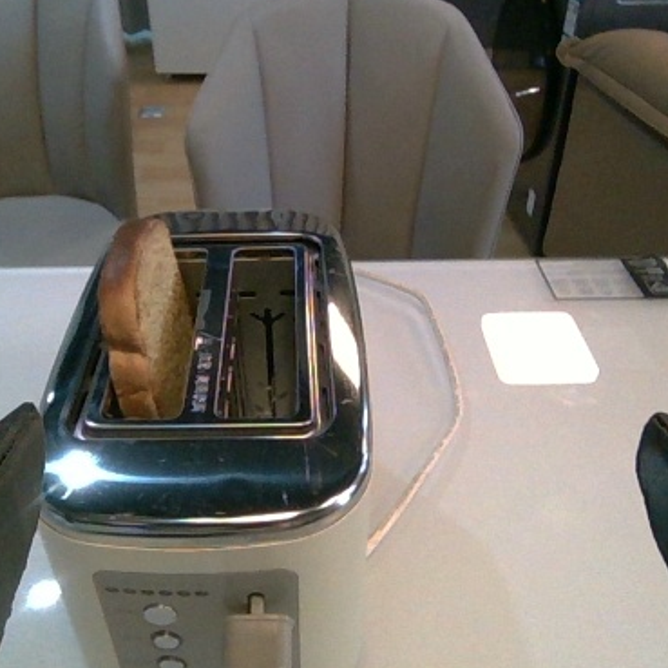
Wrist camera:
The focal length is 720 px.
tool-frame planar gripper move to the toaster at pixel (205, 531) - 4 centimetres left, 15 centimetres down
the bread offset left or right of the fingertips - 7 centimetres left
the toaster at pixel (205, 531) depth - 27 centimetres
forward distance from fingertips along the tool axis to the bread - 21 centimetres
